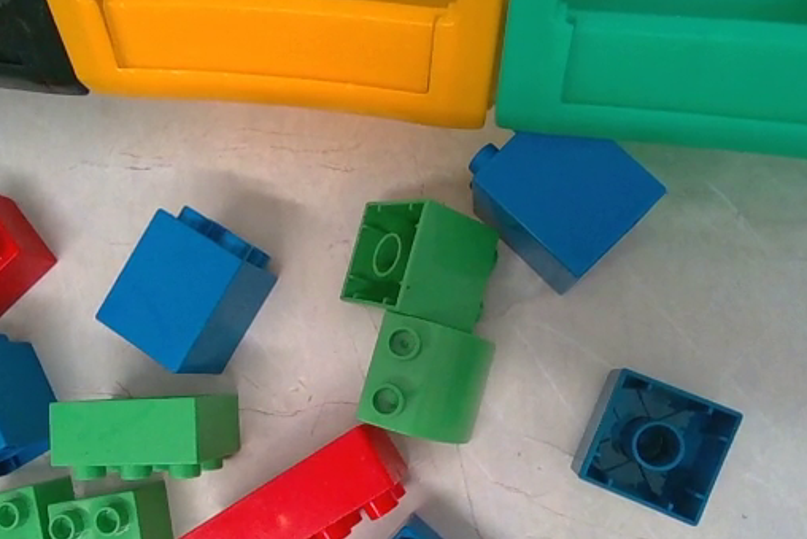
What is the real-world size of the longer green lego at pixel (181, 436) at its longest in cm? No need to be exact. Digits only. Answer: 6
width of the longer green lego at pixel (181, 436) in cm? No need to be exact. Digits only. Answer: 2
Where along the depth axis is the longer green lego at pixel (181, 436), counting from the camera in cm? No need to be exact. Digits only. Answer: 18
